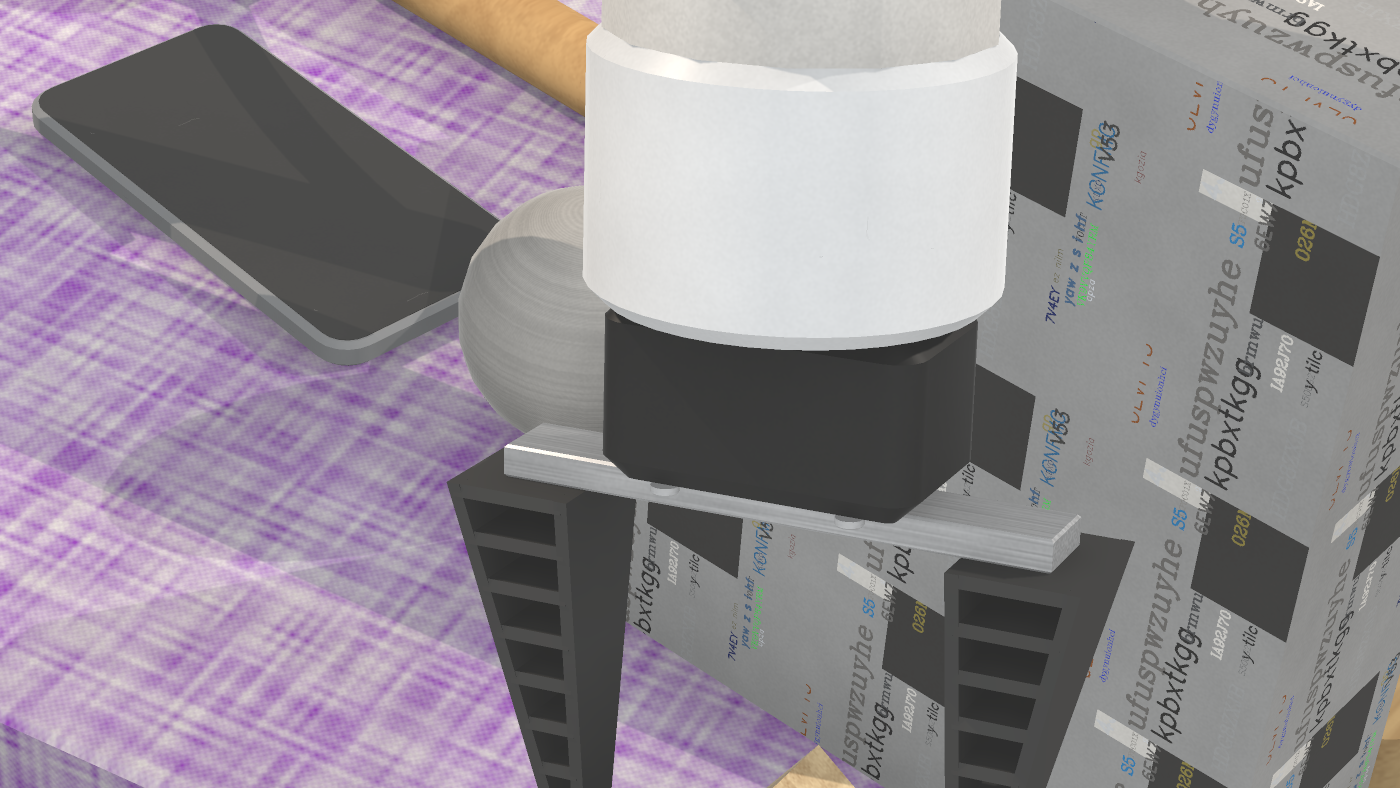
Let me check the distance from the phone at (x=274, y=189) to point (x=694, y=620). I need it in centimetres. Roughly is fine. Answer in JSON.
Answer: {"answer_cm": 21}
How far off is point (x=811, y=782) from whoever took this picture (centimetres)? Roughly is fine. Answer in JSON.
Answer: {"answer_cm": 58}
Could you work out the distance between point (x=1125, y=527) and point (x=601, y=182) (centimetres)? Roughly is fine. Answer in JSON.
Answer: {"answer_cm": 17}
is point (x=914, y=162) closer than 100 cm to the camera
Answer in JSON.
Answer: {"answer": true}
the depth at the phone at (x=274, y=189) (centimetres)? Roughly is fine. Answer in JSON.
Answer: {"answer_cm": 88}
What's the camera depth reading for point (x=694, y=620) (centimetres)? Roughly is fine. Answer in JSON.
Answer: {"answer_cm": 75}
